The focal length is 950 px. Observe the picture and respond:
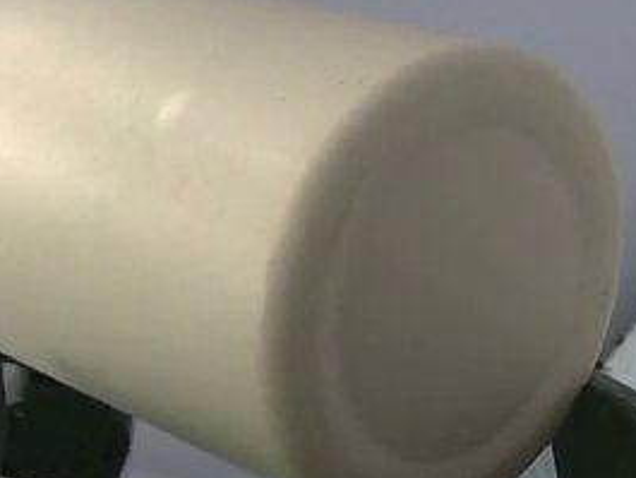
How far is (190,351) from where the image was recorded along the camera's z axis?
0.113m

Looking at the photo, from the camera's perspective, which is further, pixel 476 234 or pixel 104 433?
pixel 104 433

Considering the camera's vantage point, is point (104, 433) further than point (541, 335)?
Yes

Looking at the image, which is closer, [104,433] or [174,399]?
[174,399]

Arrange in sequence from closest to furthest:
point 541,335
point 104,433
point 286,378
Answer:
point 286,378, point 541,335, point 104,433

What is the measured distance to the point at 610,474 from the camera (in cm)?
12.1

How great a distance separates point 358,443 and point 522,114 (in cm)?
4.3

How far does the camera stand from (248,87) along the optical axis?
11.8 centimetres

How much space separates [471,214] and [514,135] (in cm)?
1.1

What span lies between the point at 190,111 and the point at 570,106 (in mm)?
47

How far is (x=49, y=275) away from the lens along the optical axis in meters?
0.135

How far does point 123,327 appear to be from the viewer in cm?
12.3

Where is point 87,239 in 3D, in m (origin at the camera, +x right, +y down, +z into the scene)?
(-0.031, 0.000, 0.128)

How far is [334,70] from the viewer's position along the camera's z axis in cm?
11.3

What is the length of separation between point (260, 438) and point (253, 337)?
0.012 m

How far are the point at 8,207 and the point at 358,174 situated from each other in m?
0.064

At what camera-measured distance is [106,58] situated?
0.138 metres

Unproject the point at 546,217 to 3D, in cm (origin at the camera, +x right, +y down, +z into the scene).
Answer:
(2.8, -0.3, 11.9)

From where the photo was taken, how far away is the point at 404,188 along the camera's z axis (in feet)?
0.344

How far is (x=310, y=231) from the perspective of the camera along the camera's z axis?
0.334ft

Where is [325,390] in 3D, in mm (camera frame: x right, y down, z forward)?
(1, 17, 104)

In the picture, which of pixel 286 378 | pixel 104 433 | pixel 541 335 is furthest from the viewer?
pixel 104 433
